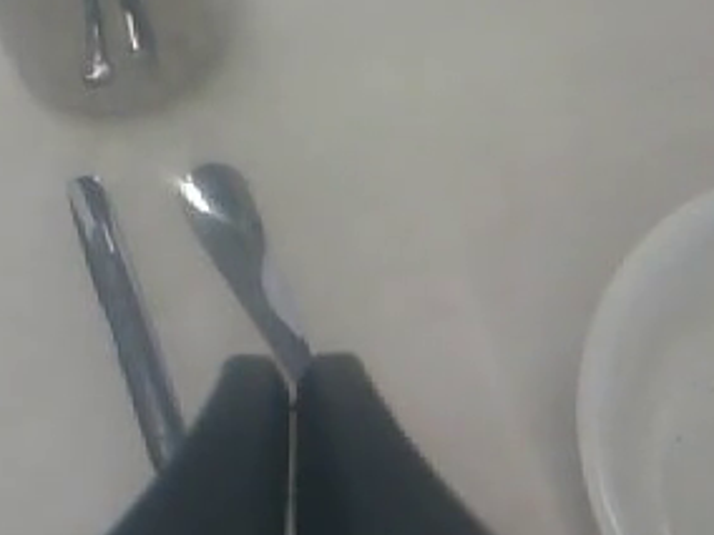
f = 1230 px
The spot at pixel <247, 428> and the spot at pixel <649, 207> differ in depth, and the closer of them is the spot at pixel <247, 428>.
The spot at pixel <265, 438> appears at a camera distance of 9.9 cm.
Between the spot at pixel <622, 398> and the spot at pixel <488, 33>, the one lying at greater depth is the spot at pixel <488, 33>.
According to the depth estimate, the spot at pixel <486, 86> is 35.7 cm from the camera.
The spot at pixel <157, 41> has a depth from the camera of 32.1 cm.
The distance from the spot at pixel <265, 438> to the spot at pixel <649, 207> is 26.0 cm.
